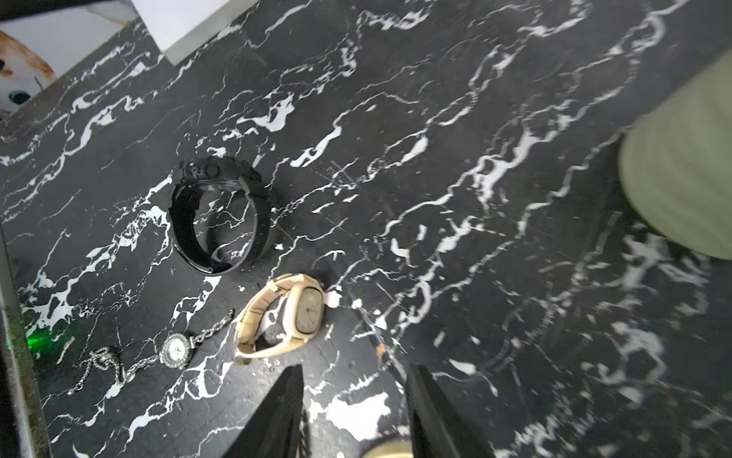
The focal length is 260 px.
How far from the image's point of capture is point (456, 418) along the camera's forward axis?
6.2cm

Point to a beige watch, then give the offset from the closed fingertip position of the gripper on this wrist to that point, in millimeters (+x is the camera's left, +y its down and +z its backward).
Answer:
(293, 313), offset (43, -4, -62)

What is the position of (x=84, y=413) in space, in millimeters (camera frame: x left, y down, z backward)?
(212, 132, -200)

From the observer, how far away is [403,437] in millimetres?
163

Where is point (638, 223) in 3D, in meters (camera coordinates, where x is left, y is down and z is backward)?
(-0.189, -0.005, -0.172)

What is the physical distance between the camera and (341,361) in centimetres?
18.0

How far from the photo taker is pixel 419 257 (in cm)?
18.8

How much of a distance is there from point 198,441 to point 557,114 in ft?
1.14

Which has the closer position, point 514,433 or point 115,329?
point 514,433

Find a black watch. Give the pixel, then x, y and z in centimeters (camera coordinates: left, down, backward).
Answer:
(222, 214), at (11.6, -1.3, -22.2)

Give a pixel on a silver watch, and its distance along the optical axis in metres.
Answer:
(176, 349), 0.194 metres

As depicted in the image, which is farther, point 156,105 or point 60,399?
point 156,105

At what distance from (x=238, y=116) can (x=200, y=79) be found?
0.219 ft

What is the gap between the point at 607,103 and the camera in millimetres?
194

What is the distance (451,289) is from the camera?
0.589 ft

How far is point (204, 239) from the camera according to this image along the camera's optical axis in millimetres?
219

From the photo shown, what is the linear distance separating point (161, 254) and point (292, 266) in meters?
0.12

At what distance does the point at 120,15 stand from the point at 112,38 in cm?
2.8

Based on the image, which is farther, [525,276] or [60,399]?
[60,399]

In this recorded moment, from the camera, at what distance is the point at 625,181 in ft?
0.58
